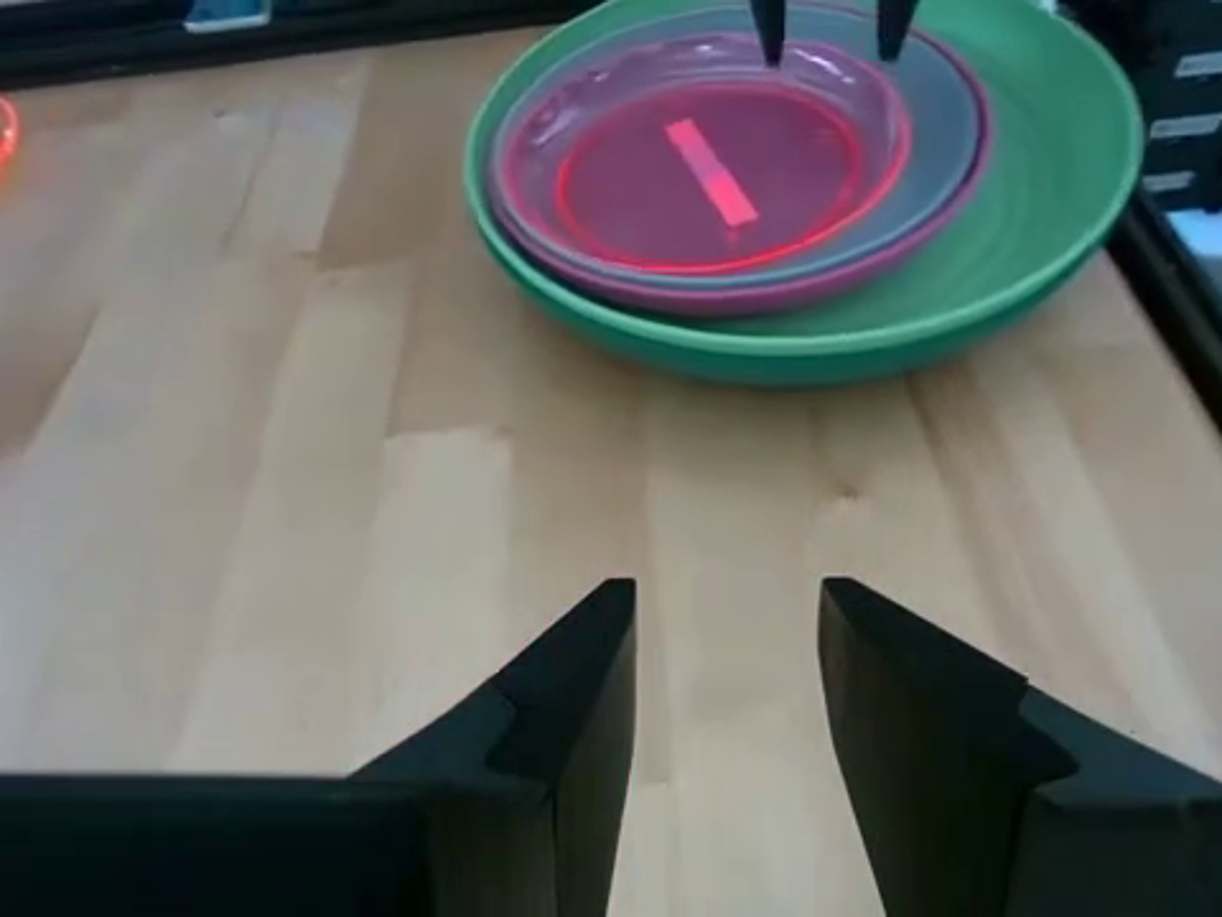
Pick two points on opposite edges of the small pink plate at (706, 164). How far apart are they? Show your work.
True size ≈ 15.1 cm
Edge pixels: (502, 155), (907, 155)
Size in the image = 907 - 502 = 405 px
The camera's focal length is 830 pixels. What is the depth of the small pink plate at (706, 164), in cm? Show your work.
Distance = focal length * true size / size in the image = 830 * 15.1 / 405 = 30.9 cm
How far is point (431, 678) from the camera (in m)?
0.241
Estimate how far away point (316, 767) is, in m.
0.228
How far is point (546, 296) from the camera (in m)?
0.274
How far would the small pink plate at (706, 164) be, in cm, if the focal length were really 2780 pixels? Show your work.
Distance = focal length * true size / size in the image = 2780 * 15.1 / 405 = 103.6 cm
